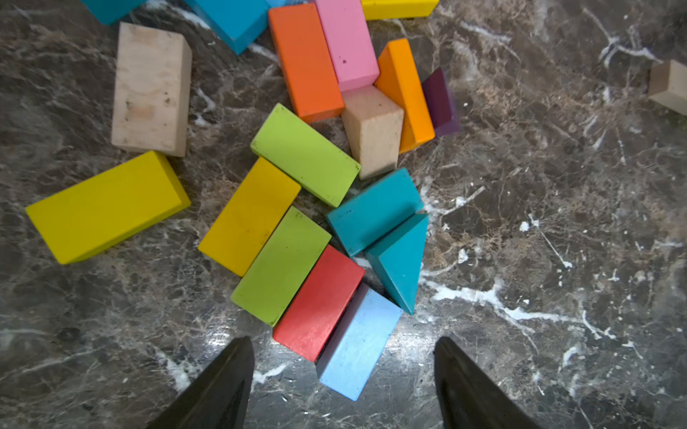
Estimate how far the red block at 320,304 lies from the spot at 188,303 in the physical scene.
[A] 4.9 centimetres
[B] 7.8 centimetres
[B]
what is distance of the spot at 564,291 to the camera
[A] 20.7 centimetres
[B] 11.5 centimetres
[A]
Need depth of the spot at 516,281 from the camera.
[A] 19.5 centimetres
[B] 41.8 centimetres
[A]
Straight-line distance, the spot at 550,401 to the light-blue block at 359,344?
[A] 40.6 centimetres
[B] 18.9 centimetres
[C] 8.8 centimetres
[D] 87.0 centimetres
[B]
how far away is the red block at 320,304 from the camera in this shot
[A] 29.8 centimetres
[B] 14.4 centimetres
[B]
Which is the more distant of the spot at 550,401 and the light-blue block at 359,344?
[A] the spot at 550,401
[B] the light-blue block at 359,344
[A]
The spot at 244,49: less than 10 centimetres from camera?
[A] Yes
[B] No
[B]
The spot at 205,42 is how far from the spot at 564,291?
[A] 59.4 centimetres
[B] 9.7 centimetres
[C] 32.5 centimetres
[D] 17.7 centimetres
[C]
